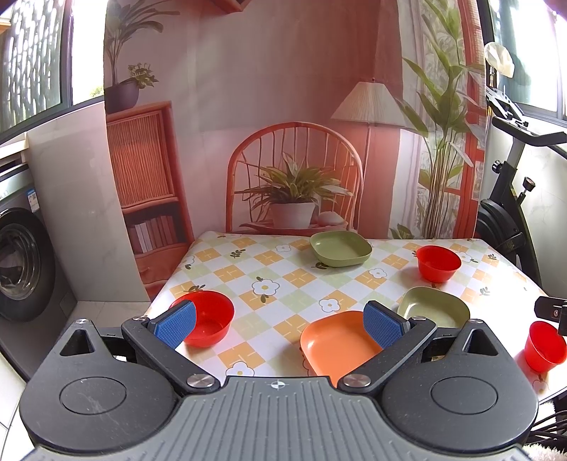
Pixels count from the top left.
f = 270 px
The 3D distance between the spot at <416, 222> and the spot at <237, 140> comes to 65.8 centimeters.
In this image, the depth of the spot at <202, 238> is roughly 77.1 centimeters.
The camera sees the spot at <417, 170> at a depth of 77.1 centimeters.
Measured from the camera, the farther of the spot at <416, 222> and the spot at <385, 55> is the spot at <416, 222>.
